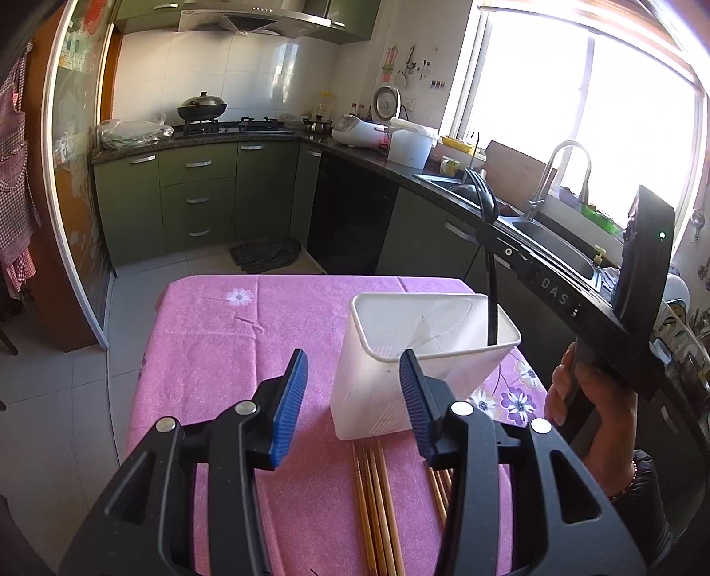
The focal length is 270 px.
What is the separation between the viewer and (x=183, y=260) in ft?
5.03

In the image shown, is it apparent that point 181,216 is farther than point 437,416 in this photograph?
Yes

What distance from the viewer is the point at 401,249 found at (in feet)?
3.55

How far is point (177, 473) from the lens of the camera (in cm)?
5.1

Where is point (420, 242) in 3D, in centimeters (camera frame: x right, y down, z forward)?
(25.2, -18.0, 98.5)

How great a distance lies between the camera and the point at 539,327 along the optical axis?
0.66 metres

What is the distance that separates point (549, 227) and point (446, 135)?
0.80 m

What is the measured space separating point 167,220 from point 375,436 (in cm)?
162.8

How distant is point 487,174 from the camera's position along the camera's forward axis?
114.0cm

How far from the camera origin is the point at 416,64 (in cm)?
125.8

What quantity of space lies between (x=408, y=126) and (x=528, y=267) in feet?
3.90

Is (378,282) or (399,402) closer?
(399,402)

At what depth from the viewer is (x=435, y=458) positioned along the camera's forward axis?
2.57 inches

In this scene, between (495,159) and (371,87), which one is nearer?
(495,159)

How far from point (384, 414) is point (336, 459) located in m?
0.08

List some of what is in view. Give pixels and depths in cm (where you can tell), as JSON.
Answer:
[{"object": "holder", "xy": [377, 391], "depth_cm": 18.5}, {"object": "fork", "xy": [482, 200]}, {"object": "pink tablecloth", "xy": [231, 337], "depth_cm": 33.5}]

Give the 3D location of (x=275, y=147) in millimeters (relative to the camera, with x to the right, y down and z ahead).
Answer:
(-464, -862, 1441)

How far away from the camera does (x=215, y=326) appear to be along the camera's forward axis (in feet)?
1.12
